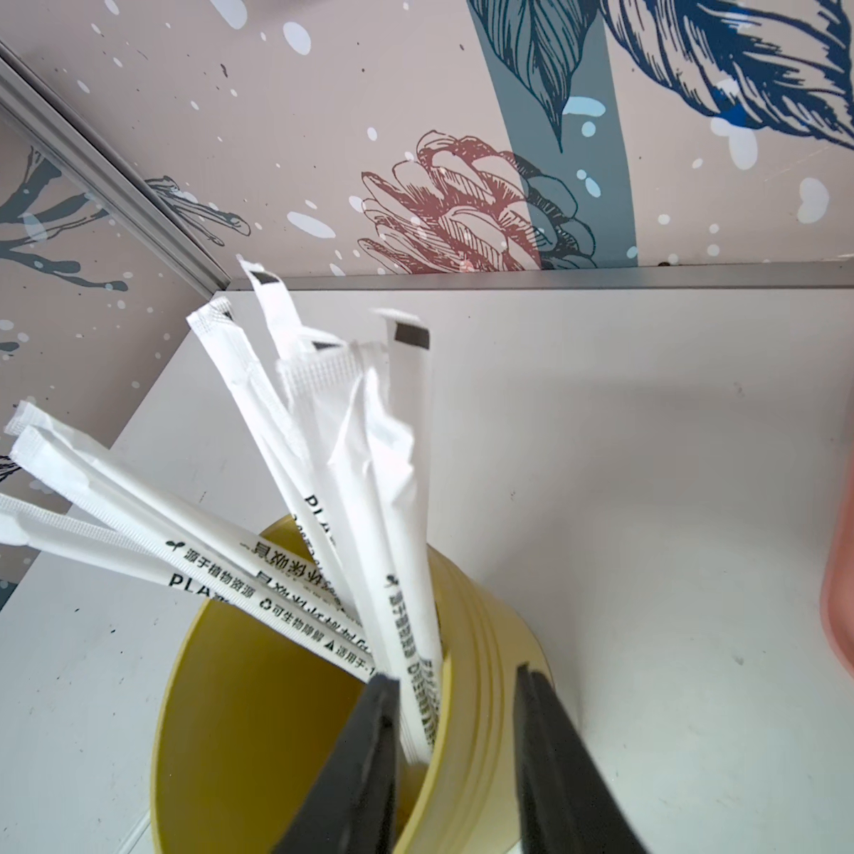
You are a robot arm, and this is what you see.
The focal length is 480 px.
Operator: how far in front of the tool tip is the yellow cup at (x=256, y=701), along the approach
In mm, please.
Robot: 63 mm
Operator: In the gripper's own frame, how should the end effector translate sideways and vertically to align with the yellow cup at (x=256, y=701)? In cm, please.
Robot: left by 8.0 cm; down by 9.3 cm
